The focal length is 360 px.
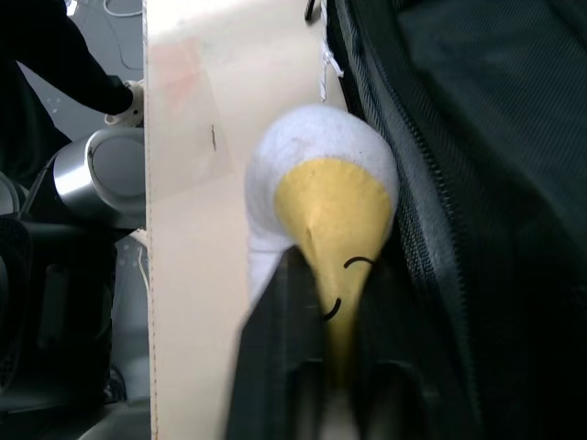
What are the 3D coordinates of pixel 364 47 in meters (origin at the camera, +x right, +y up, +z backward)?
(0.022, 0.053, -0.112)

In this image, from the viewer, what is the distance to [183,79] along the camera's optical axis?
18.5cm

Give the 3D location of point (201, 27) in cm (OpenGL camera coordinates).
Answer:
(-5.1, 10.3, -19.5)

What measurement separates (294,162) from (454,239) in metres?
0.037

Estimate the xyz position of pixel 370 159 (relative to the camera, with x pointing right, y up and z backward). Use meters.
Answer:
(0.017, 0.013, -0.080)

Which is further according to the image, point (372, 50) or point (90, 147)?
point (90, 147)

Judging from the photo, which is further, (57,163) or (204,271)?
(57,163)

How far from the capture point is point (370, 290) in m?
0.065

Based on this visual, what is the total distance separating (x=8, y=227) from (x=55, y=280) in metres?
0.042

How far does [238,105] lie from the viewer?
0.560 ft

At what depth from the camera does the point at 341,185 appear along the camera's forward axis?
0.073 meters

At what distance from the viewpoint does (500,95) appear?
10.3 centimetres

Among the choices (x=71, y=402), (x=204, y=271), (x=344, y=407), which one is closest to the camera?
(x=344, y=407)

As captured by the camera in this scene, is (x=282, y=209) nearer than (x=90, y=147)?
Yes

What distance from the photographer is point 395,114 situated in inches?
3.68

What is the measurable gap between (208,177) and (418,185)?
0.105 meters

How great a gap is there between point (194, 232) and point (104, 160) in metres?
0.181

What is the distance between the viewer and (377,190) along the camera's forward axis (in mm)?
78

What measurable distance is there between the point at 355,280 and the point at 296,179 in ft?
0.079

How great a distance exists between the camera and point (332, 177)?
0.074 metres

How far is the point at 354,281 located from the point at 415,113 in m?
0.049

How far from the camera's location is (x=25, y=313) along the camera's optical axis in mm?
212

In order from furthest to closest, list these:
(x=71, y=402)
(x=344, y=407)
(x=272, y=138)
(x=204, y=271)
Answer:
(x=71, y=402), (x=204, y=271), (x=272, y=138), (x=344, y=407)
